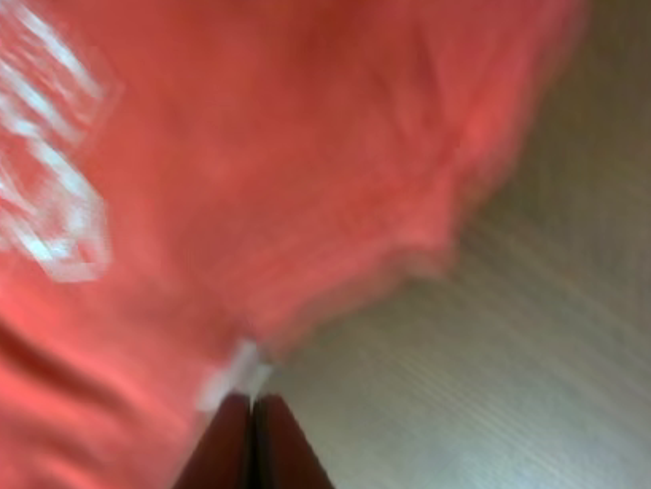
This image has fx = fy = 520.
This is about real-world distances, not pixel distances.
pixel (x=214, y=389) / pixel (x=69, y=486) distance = 8cm
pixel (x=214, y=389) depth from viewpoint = 19cm
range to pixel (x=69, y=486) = 20cm
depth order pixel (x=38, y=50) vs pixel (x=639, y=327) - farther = pixel (x=639, y=327)
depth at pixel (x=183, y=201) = 16cm
